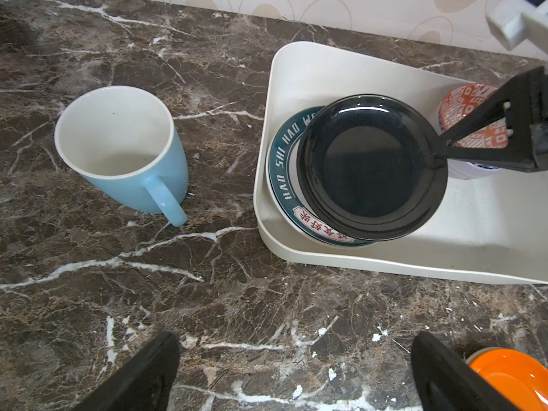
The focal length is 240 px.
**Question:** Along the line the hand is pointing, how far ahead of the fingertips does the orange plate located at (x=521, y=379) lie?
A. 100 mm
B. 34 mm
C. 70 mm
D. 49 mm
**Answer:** A. 100 mm

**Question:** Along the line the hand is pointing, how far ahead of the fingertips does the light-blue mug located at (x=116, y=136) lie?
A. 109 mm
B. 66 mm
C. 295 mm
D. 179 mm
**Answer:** D. 179 mm

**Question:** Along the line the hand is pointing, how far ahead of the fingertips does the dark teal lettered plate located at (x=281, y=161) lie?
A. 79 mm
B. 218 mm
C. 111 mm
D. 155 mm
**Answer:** B. 218 mm

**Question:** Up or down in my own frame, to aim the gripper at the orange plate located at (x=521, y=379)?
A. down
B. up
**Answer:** A. down

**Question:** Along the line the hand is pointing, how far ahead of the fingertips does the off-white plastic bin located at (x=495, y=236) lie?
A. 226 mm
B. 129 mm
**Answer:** A. 226 mm

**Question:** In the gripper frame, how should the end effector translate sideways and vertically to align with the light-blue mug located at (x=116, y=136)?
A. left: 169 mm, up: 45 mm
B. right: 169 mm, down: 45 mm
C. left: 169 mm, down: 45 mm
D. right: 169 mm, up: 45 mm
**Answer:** A. left: 169 mm, up: 45 mm

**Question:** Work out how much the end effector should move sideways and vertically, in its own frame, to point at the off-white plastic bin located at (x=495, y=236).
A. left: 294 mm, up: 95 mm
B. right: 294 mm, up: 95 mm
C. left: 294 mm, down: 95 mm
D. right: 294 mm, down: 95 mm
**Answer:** D. right: 294 mm, down: 95 mm

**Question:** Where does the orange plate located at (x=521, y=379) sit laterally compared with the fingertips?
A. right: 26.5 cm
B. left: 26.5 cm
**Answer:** A. right: 26.5 cm

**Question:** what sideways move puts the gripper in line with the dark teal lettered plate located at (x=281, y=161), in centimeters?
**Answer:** Left: 1.1 cm.

